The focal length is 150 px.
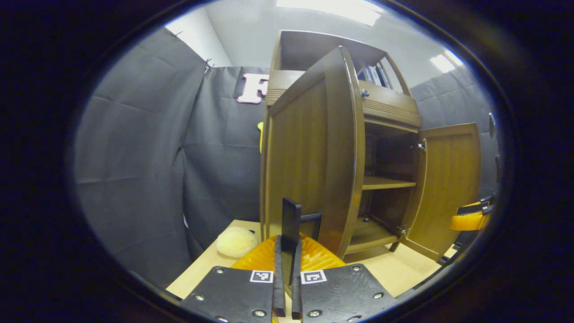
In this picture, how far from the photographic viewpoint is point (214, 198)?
82.6 cm

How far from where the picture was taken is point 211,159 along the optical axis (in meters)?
0.83

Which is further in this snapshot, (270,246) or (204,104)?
(204,104)

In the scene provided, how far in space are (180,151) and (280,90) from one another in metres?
0.75

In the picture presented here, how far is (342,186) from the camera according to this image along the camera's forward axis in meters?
0.12

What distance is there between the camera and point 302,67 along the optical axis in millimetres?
724

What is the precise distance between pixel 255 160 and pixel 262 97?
52.3 centimetres

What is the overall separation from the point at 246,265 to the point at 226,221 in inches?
36.41

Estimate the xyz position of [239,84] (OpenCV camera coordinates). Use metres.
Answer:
(-0.360, -0.696, 0.905)

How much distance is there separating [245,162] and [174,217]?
60.4cm

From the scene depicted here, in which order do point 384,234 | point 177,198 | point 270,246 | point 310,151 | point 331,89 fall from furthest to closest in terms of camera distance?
point 177,198
point 384,234
point 310,151
point 331,89
point 270,246

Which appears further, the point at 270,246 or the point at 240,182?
the point at 240,182

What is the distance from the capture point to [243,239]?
19.76 inches

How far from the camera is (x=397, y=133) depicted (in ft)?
1.54

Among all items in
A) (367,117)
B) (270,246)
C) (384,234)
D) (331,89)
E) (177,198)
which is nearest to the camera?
(270,246)

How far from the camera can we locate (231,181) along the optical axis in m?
0.86

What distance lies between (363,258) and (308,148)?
635mm

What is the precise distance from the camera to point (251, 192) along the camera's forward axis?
884mm

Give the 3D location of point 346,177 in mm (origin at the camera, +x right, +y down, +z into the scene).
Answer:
(54, 13, 120)

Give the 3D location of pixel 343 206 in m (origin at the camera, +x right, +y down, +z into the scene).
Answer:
(0.052, 0.044, 0.120)

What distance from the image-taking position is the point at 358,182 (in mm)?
114

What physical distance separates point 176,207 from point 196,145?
0.46 m

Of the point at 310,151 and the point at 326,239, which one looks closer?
the point at 326,239
